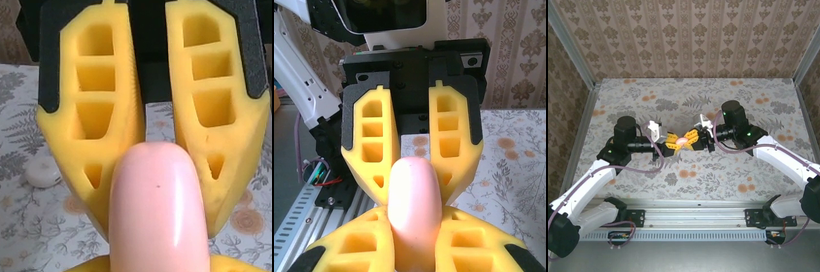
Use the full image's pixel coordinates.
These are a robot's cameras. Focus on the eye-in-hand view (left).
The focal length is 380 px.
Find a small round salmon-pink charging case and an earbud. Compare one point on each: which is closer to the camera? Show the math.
Small round salmon-pink charging case: at (160, 222), depth ~ 7.1 cm
Earbud: at (44, 173), depth ~ 48.7 cm
Compare the depths: 7.1 < 48.7
Answer: small round salmon-pink charging case
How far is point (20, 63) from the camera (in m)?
0.826
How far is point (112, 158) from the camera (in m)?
0.095
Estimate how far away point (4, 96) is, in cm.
66.9
